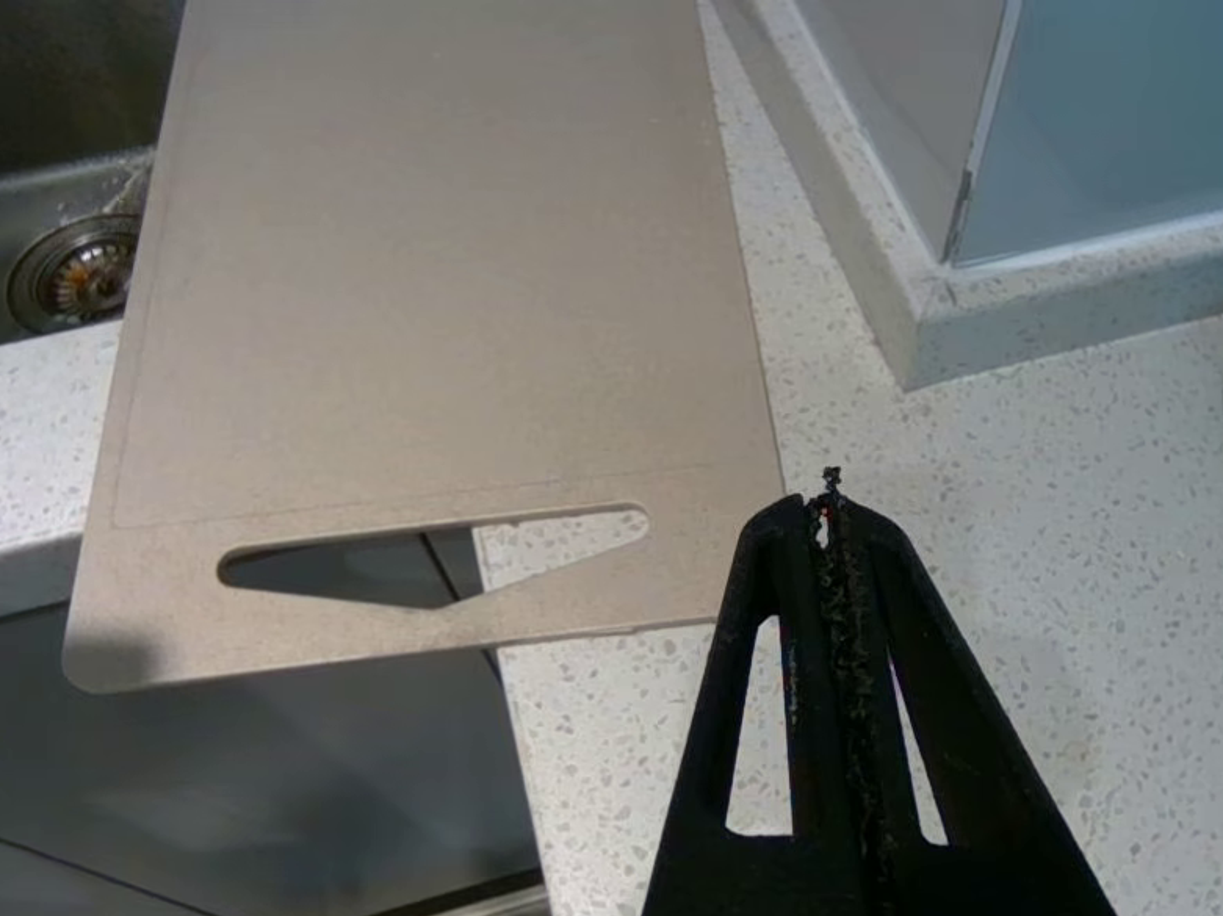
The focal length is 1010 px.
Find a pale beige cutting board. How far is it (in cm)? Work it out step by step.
Location: (439, 334)
Edges: (121, 345), (755, 345)
Apparent size = 755 - 121 = 634 px
Actual size ≈ 24.5 cm
Distance = focal length · actual size / apparent size = 1010 · 24.5 / 634 = 39.0 cm
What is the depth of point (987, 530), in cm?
35.4
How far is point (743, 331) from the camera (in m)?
0.38
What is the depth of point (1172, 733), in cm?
31.9
